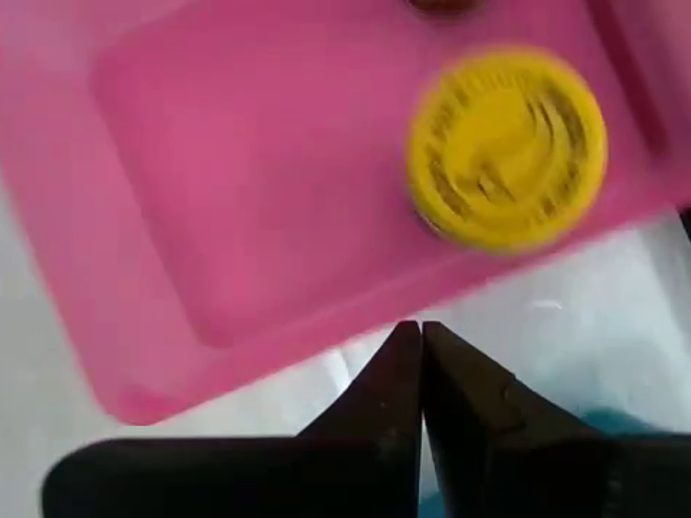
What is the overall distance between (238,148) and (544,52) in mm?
147

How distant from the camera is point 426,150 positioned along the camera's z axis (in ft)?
0.35

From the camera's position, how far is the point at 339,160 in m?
0.22

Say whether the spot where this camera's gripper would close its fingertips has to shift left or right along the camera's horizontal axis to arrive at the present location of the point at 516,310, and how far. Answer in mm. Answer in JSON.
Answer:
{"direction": "right", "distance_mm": 60}

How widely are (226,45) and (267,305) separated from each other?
12.4cm

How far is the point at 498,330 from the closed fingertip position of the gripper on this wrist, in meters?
0.12

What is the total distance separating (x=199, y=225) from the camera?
0.23 metres

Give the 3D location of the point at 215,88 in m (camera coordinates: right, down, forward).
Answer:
(-0.061, -0.080, 0.225)

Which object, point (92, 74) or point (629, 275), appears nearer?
point (629, 275)

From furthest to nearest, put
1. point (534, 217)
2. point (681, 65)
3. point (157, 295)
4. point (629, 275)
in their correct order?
point (157, 295)
point (629, 275)
point (681, 65)
point (534, 217)

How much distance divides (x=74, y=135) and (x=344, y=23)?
137 millimetres

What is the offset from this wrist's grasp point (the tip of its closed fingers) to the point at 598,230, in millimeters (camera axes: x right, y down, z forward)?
(65, -28, 40)

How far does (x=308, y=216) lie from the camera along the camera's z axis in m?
0.22

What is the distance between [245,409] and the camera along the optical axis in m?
0.23

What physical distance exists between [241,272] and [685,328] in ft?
0.68

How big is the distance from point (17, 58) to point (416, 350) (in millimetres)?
225

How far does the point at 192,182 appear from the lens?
22.8cm

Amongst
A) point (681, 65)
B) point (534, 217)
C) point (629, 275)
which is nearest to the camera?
point (534, 217)

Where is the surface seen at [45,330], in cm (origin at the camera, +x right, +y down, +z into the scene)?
(-15.0, 3.6, 24.3)

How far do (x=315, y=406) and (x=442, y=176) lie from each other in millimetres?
154

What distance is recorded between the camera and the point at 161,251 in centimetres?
23.2

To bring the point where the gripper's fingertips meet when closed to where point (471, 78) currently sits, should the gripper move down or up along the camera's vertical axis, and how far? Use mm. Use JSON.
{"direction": "up", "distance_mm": 60}

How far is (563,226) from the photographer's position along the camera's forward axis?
0.332 ft

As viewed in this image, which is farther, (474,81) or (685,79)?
(685,79)

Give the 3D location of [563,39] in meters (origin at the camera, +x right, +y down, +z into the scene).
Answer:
(0.097, -0.098, 0.200)

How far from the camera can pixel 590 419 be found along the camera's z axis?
20.6 cm

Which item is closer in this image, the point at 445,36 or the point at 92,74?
the point at 445,36
